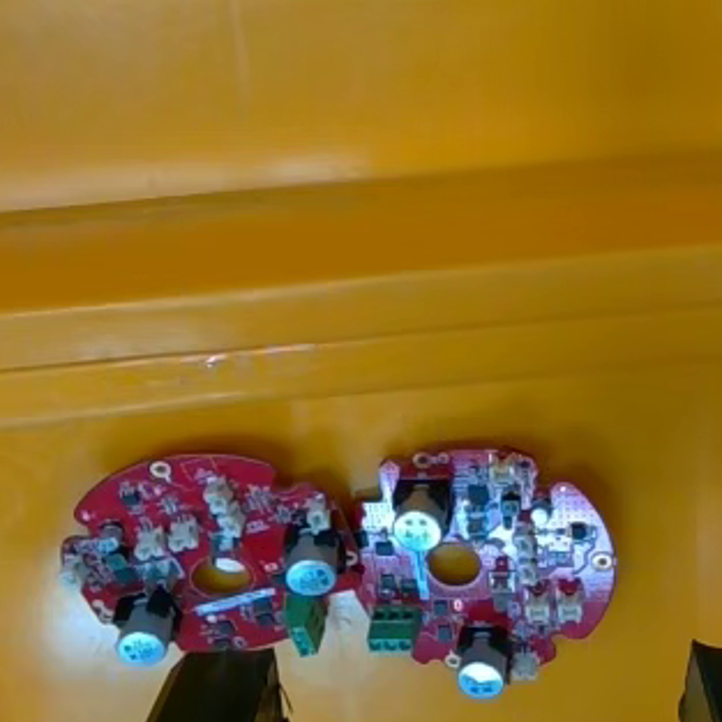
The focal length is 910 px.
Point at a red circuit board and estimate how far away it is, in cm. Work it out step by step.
Pixel: (217, 538)
Edge pixels: (63, 553), (356, 553)
Span in pixels = 356 - 63 = 293 px
True span ≈ 9.3 cm
Depth = focal length × true span / span in pixels = 910 × 9.3 / 293 = 28.9 cm
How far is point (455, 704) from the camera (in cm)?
33.7
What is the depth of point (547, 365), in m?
0.22
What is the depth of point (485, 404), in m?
0.29
